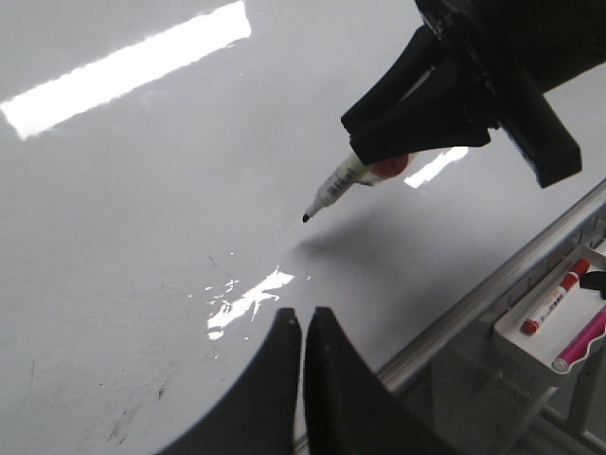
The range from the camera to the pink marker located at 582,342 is 50.4 cm.
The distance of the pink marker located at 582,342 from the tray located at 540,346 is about 4.5 cm.
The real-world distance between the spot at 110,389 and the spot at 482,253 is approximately 30.1 cm.
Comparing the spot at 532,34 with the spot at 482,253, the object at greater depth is the spot at 482,253.
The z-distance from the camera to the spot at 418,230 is 38.1 cm.
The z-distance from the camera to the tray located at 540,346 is 50.5 cm.
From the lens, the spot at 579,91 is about 51.2 cm away.
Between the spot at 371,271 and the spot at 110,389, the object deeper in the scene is the spot at 371,271.
